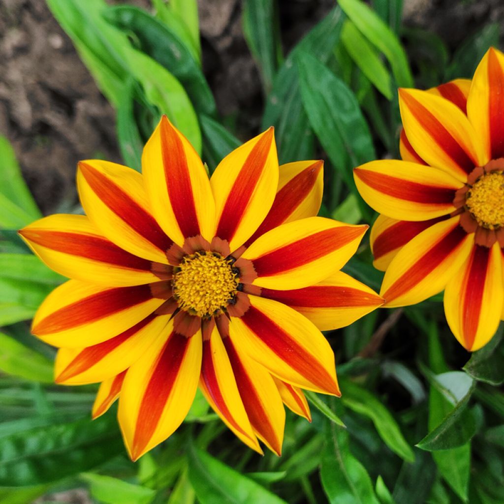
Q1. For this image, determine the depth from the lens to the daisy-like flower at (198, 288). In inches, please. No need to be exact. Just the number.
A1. 7

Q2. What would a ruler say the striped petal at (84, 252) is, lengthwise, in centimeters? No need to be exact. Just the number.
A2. 3

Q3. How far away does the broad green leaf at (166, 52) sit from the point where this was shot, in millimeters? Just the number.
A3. 203

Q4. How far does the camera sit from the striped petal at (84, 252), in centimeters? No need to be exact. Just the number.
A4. 16

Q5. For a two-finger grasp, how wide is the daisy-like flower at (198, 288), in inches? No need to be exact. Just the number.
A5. 3

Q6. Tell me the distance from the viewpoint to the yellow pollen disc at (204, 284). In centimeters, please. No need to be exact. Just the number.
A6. 17

